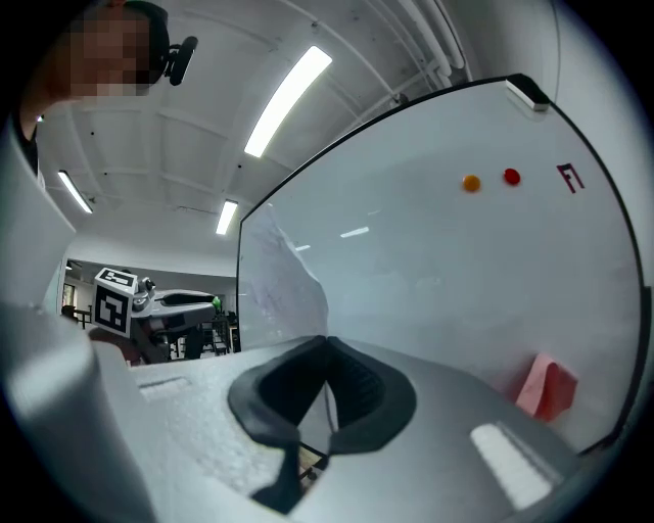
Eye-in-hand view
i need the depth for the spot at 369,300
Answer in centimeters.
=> Looks like 27.2 centimeters.
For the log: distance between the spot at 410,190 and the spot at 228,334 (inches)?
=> Approximately 199.0 inches.
